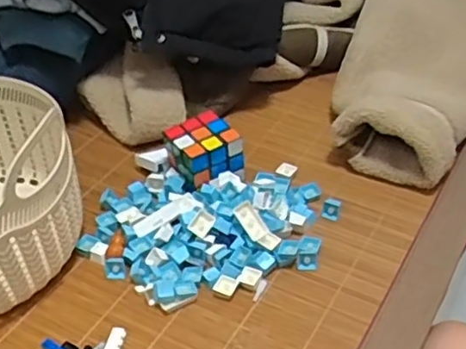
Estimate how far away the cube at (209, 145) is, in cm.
64.3
